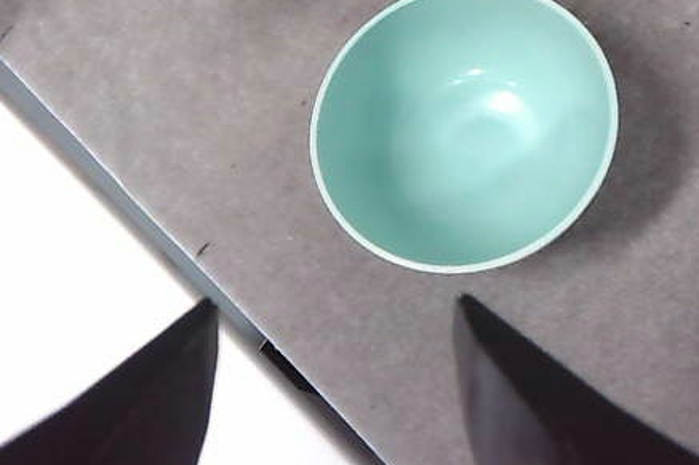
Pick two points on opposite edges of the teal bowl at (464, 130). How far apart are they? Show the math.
True span ≈ 12.2 cm
Edges: (311, 127), (616, 127)
Span in the image = 616 - 311 = 305 px
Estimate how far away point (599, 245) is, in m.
0.299
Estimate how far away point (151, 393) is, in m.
0.090
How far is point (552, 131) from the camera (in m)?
0.311
